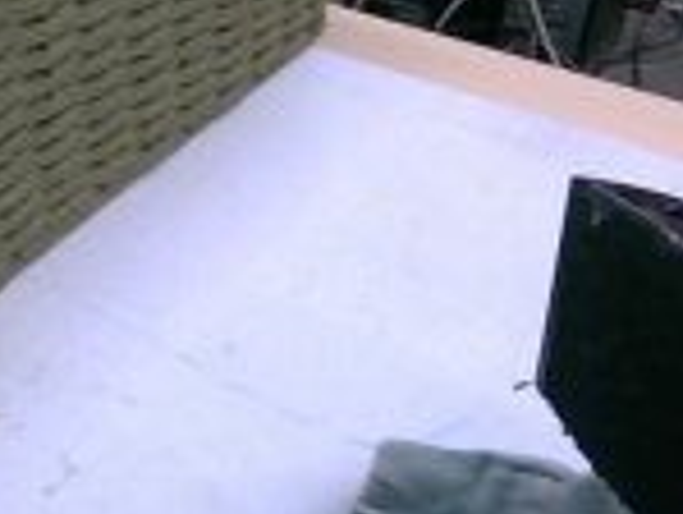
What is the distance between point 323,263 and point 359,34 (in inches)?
8.00

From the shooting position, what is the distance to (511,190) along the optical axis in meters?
0.41

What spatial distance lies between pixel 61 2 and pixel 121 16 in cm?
3.5

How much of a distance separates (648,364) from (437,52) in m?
0.43

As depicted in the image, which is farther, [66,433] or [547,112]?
[547,112]

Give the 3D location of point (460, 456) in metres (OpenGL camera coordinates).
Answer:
(0.028, -0.050, -0.261)

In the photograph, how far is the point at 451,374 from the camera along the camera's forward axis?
1.070 feet

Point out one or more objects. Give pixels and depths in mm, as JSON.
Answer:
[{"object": "sheet", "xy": [249, 300], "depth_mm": 343}]

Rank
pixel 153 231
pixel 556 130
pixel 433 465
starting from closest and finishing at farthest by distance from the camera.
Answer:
1. pixel 433 465
2. pixel 153 231
3. pixel 556 130

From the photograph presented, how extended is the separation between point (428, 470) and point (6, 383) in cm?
13.4

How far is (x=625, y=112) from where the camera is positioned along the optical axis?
1.553 feet

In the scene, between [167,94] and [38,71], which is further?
[167,94]

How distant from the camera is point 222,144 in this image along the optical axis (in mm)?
416

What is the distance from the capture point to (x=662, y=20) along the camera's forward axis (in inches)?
81.28

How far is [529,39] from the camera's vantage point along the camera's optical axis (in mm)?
1788

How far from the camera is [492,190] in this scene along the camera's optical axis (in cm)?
40.5

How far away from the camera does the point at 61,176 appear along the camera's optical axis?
0.34m

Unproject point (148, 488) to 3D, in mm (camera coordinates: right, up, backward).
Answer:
(-55, -66, -278)
